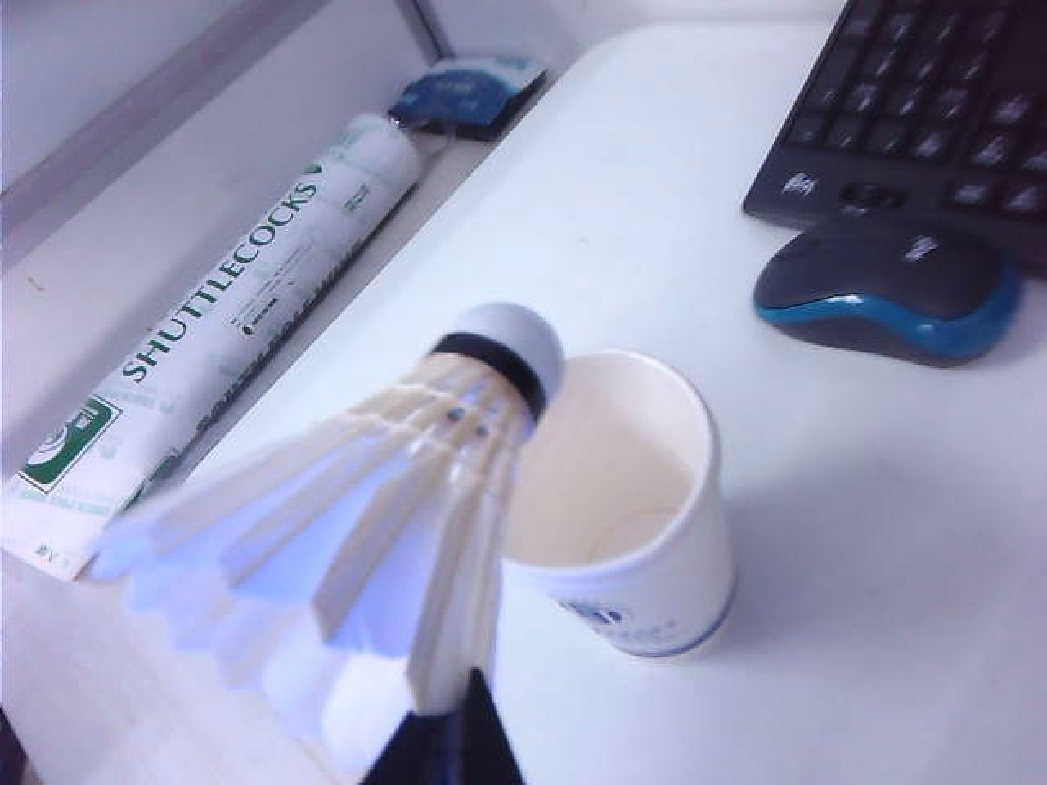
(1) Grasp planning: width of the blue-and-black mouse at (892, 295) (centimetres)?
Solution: It measures about 5.2 centimetres.
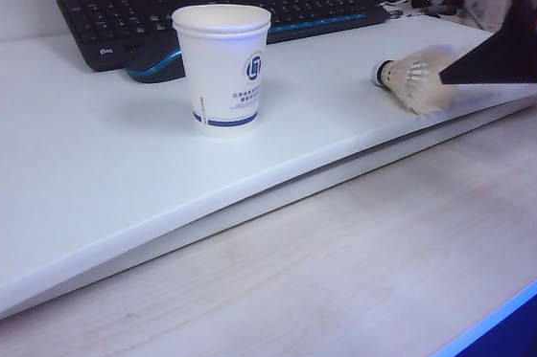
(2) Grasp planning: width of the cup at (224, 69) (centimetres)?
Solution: It measures about 6.0 centimetres.
